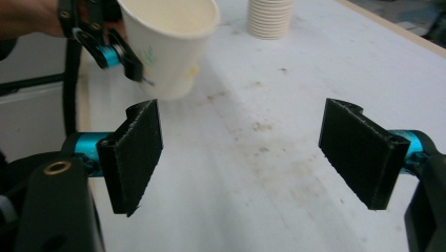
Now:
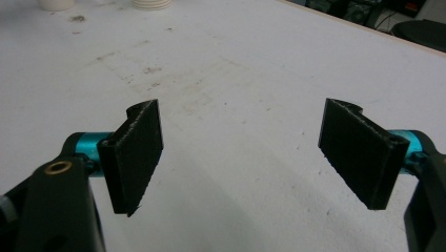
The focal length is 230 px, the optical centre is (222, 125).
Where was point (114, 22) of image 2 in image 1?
[227, 50]
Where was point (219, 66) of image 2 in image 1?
hidden
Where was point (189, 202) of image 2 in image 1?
out of view
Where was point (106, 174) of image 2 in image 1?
on the gripper
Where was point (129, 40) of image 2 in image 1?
[241, 78]
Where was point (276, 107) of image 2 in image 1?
hidden
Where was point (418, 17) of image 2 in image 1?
out of view
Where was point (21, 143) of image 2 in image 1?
hidden
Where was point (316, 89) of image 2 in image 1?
out of view
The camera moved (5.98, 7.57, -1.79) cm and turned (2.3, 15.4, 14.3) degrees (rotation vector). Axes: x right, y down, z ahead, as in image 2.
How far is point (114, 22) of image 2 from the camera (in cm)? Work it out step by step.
In image 1: (227, 50)
Lens distortion: small
Without the rotation = (227, 50) rotated by (-2.3, -15.4, -14.3) degrees = (147, 66)
Shift in y = 66 − 22 = 44 px
Pixels from centre = 66 − 125 = -59 px
Depth = (focal length × move down − pixels from centre × move ahead) ÷ shift = (230 × 7.57 − (-59) × (-1.79)) ÷ 44 = (1741.1 − 105.61) ÷ 44 = 1635.49 ÷ 44 = 37.2 cm
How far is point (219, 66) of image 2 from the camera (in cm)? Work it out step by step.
In image 1: hidden, so can't triangulate
Depth ≈ 28.5 cm
